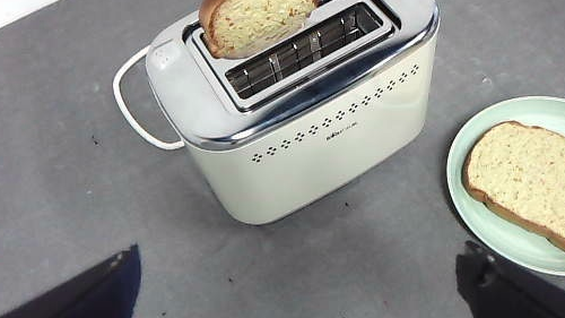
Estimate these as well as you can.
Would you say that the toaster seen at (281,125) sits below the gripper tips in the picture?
No.
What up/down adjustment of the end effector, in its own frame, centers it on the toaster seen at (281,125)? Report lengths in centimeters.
You'd move 4.8 cm down.
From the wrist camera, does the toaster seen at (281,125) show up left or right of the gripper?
For the toaster seen at (281,125), it's left.
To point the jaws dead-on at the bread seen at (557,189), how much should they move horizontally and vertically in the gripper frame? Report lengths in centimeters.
Move 25.1 cm to the right and 13.5 cm down.
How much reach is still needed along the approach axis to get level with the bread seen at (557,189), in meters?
Something like 0.347 m.
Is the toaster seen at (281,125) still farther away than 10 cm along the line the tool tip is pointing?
yes
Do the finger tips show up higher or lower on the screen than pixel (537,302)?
In the image, the finger tips appear higher than pixel (537,302).
